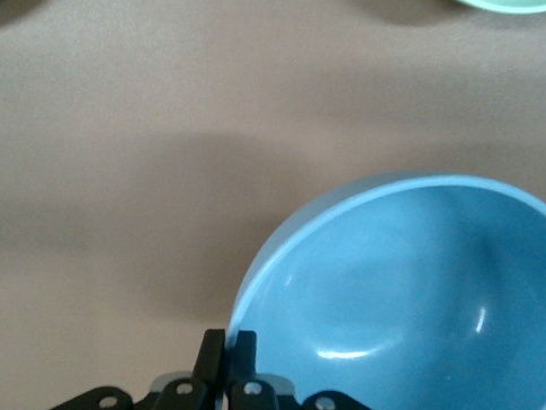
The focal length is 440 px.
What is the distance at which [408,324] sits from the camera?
0.201 m

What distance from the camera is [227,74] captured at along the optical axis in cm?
26.6

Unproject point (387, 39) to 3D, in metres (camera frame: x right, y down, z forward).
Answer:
(0.068, -0.098, 0.262)

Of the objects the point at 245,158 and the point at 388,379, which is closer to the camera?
the point at 388,379

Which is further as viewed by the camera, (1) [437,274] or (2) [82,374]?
(2) [82,374]

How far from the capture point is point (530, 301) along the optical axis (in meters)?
0.176

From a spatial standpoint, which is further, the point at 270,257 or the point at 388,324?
the point at 388,324

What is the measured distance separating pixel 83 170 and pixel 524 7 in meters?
0.265

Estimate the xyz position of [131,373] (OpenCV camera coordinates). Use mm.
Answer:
(-111, 131, 334)

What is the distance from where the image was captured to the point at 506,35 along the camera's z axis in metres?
0.263

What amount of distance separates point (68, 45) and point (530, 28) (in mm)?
276

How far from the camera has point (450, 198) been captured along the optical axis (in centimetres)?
17.4

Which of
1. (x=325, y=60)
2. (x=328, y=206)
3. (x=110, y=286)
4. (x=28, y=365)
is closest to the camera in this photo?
(x=328, y=206)

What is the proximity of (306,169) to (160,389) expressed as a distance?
188mm

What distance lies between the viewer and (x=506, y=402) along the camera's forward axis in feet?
0.577

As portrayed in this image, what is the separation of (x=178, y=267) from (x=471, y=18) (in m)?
0.244

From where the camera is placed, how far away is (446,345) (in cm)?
19.7

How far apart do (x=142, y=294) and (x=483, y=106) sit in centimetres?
26.1

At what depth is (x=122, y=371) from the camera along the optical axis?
0.334 m

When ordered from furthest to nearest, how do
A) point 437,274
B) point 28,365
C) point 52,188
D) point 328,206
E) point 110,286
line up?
1. point 28,365
2. point 110,286
3. point 52,188
4. point 437,274
5. point 328,206

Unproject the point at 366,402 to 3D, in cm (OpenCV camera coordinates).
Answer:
(4.2, 8.9, 19.7)

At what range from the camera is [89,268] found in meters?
0.304

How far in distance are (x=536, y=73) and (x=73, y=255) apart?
32.4 centimetres
